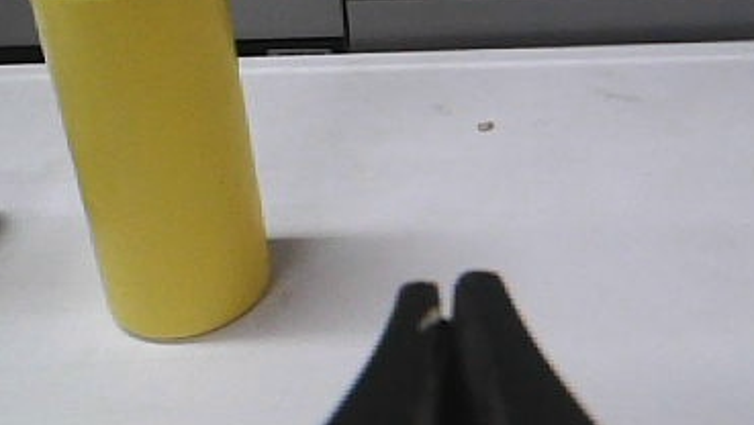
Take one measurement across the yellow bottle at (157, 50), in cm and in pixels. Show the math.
Real size ~ 5.7 cm
Endpoints: (51, 73), (231, 35)
Size in pixels = sqrt((231 - 51)**2 + (73 - 35)**2) = 184 px
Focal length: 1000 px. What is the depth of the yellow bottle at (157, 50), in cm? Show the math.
Depth = focal length * real size / size in pixels = 1000 * 5.7 / 184 = 31.0 cm
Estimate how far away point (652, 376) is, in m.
0.341
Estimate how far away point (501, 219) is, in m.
0.426
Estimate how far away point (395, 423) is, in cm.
8.2
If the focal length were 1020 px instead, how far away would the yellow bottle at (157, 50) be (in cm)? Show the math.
Depth = focal length * real size / size in pixels = 1020 * 5.7 / 184 = 31.6 cm
